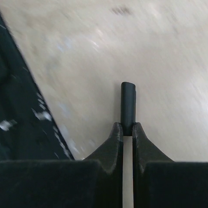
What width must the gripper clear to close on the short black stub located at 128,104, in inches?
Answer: 0.5in.
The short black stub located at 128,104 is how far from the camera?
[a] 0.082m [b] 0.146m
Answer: b
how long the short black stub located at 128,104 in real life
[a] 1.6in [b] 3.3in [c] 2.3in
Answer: a
